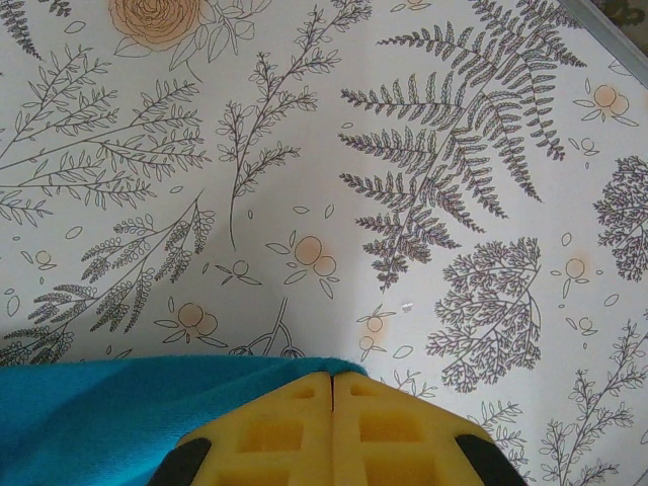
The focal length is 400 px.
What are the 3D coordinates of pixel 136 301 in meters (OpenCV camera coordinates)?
(-0.082, 0.025, 0.169)

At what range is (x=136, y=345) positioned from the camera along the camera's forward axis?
168 mm

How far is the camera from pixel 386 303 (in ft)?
0.571

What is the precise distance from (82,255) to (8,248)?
0.031 m

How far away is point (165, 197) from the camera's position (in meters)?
0.171

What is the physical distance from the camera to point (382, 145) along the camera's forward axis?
0.579 ft

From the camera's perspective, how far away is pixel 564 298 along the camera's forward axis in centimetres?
17.8

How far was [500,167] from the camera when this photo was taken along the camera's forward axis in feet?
0.586

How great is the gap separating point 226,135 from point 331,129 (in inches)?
1.83

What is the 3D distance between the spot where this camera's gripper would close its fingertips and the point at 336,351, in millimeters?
80

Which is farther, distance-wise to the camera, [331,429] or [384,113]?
[384,113]

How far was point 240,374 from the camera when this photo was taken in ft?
0.513

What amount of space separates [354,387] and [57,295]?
14.8 cm

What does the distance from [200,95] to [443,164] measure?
11.2cm

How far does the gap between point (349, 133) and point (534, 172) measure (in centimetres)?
8.6

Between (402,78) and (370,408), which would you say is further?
(402,78)

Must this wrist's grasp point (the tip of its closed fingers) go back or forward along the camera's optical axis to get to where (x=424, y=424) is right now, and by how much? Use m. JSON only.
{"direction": "back", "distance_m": 0.026}

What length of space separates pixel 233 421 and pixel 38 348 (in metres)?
0.145

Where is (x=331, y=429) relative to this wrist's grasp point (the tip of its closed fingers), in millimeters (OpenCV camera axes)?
(0, -4, -27)

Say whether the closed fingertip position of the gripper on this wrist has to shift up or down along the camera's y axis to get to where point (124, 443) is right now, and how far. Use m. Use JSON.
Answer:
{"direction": "down", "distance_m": 0.036}

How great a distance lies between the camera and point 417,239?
0.176 m

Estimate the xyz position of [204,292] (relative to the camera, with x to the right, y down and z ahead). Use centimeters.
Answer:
(-5.3, 2.1, 17.0)

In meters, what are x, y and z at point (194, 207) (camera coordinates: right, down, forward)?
(-0.057, -0.015, 0.171)

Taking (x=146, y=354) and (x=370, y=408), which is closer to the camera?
(x=370, y=408)

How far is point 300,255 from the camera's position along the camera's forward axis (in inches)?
6.81
